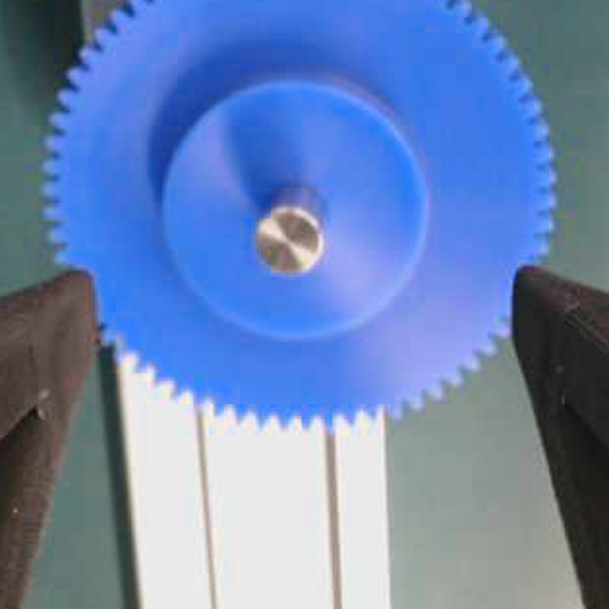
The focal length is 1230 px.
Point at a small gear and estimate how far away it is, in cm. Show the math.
Location: (300, 161)
Opposite edges: (49, 184), (551, 184)
Apparent size = 551 − 49 = 502 px
Real size ≈ 9.8 cm
Depth = focal length × real size ÷ apparent size = 1230 × 9.8 ÷ 502 = 24.0 cm
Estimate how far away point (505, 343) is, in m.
0.309
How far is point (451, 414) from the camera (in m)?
0.316
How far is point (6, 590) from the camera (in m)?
0.134
